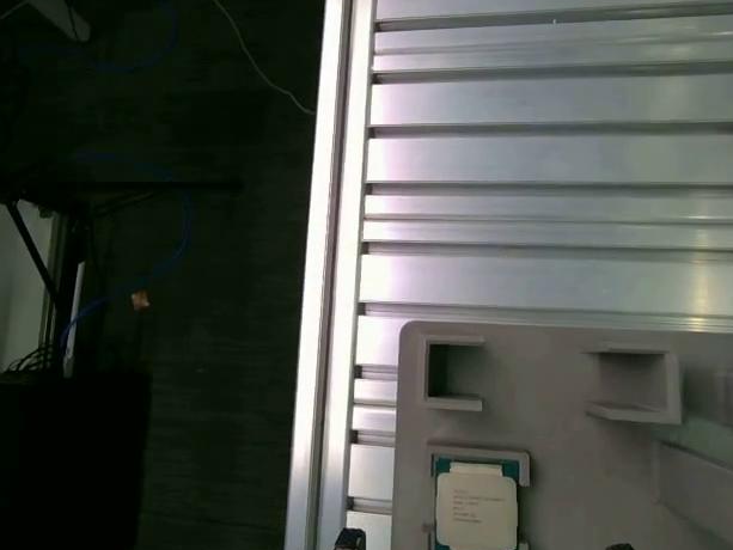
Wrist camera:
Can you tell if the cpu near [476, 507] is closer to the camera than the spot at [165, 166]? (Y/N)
Y
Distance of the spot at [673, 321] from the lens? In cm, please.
27.9 centimetres
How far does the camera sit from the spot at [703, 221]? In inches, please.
11.2 inches
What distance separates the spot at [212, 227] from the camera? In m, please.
1.174 metres
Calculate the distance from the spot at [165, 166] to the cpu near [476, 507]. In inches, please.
46.3 inches
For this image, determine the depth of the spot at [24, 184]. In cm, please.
114.2 centimetres
